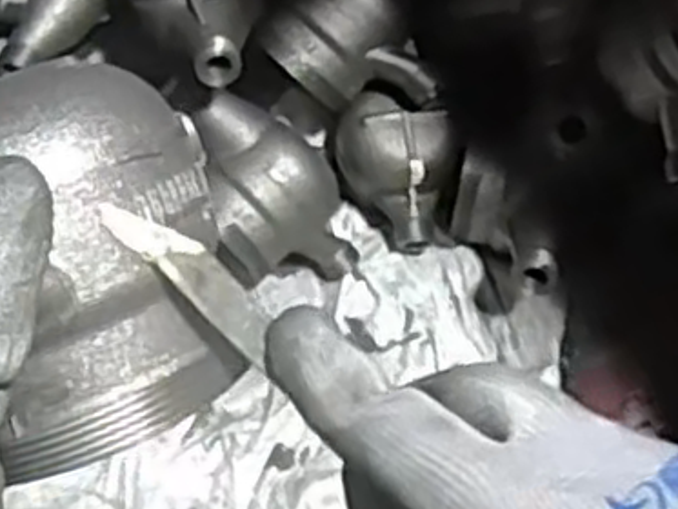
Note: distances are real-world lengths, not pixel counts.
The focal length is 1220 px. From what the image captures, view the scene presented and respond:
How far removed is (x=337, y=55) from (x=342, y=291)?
153 mm

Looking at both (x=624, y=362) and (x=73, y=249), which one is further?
(x=624, y=362)

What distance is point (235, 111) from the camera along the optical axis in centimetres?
73.5

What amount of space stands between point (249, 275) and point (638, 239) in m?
0.232

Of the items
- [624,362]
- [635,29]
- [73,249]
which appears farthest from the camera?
[624,362]

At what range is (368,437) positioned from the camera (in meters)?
0.248

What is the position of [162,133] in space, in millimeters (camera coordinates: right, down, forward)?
(-39, -27, 270)

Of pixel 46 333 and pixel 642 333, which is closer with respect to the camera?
pixel 46 333

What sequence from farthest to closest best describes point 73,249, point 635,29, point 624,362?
point 624,362 → point 635,29 → point 73,249

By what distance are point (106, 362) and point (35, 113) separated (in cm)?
5.5

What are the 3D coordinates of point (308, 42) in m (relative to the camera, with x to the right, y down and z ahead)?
(-0.019, -0.125, 0.718)

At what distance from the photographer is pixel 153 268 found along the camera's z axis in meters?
0.257

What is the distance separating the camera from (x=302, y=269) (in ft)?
2.609

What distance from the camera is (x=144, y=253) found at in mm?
255

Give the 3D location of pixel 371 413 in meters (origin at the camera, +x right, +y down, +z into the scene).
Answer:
(0.006, 0.032, 0.251)

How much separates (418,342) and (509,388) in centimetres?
50.8

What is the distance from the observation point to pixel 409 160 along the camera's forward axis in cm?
75.2

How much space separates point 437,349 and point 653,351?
12.6cm

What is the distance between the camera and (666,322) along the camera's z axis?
748 mm

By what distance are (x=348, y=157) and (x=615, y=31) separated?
19.6 centimetres

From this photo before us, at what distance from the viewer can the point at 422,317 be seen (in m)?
0.773

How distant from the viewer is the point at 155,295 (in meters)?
0.260

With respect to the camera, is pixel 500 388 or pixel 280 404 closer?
pixel 500 388
